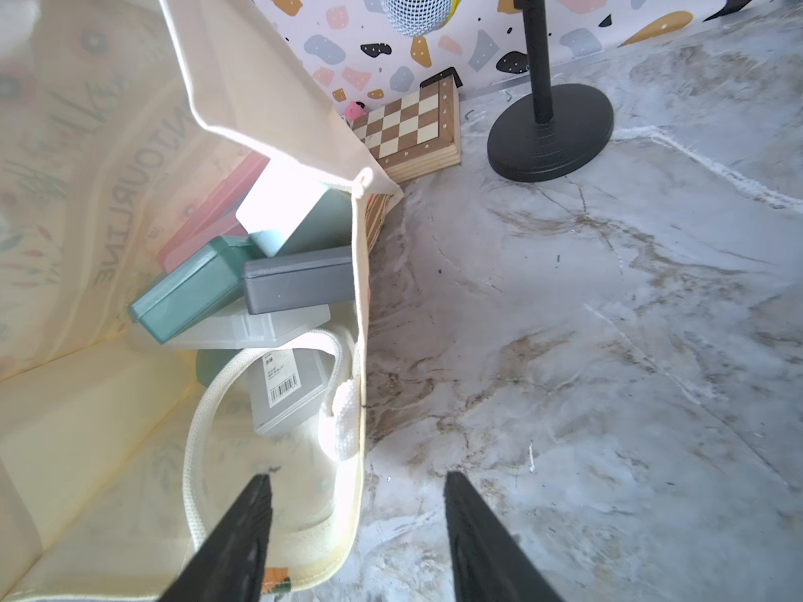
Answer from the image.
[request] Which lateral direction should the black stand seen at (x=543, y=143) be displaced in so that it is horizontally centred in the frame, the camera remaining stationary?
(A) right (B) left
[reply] B
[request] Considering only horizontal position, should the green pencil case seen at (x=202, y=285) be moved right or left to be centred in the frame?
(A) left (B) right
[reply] B
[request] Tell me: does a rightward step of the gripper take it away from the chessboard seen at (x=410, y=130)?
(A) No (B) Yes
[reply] A
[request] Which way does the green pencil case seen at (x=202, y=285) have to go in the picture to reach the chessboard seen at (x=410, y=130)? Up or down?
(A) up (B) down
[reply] A
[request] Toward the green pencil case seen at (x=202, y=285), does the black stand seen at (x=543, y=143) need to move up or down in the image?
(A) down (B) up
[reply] A
